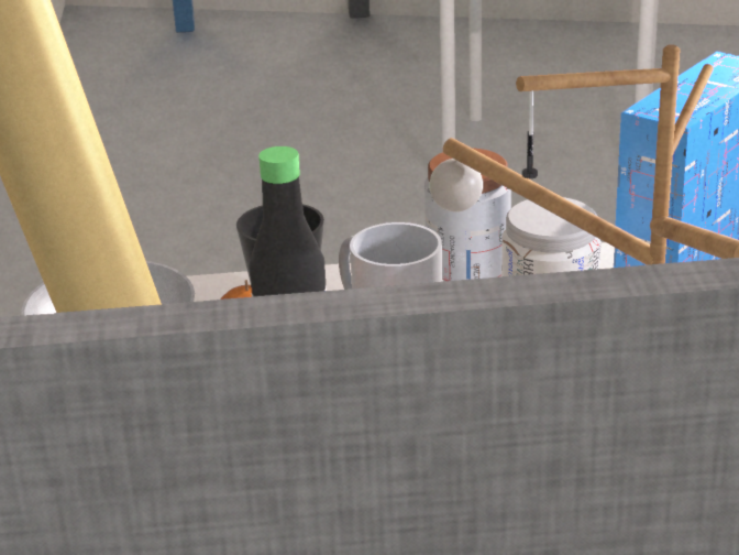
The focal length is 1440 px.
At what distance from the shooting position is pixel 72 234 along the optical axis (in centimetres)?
71.8

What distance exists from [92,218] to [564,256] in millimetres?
515

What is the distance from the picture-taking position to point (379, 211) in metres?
2.915

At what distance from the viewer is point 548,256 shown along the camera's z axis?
3.754 feet

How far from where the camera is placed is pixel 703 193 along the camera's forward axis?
4.030 ft

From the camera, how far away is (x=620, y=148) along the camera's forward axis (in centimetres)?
121.8

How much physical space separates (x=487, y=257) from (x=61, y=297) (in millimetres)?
658

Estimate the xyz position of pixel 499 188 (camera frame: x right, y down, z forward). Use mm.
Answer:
(119, -81, 1321)

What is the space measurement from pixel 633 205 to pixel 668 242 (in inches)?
1.69

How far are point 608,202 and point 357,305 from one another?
248.8 centimetres

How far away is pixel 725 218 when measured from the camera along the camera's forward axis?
50.47 inches

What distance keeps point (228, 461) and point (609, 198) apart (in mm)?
2500

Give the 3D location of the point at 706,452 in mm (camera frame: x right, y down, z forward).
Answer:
(119, 62, 512)

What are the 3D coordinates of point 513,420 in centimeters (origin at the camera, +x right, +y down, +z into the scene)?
(4.9, 4.9, 49.7)

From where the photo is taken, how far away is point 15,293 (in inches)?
105.58

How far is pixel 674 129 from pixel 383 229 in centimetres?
37.5

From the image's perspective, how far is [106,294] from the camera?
737mm

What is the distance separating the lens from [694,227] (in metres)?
0.883
